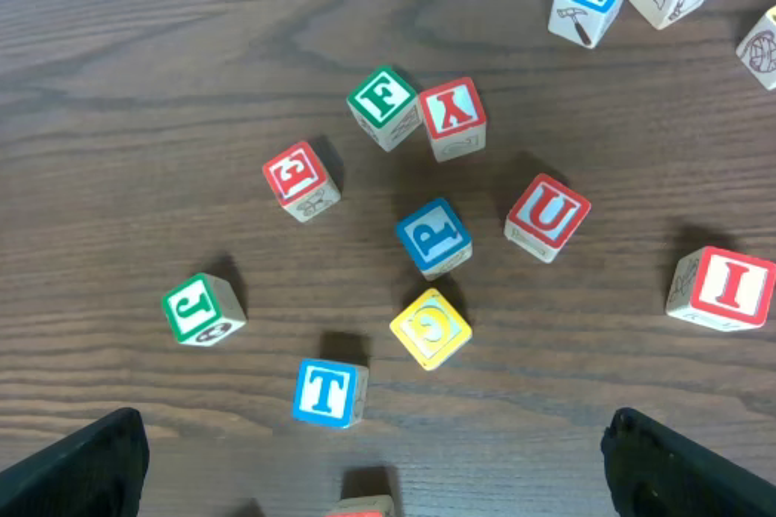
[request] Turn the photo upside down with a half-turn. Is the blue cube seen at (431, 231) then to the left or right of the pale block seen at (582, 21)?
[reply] right
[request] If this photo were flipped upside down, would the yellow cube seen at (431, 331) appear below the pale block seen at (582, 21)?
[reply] no
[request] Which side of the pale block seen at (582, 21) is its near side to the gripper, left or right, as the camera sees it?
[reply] left
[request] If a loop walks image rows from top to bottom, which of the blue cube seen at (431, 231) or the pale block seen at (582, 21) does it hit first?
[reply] the pale block
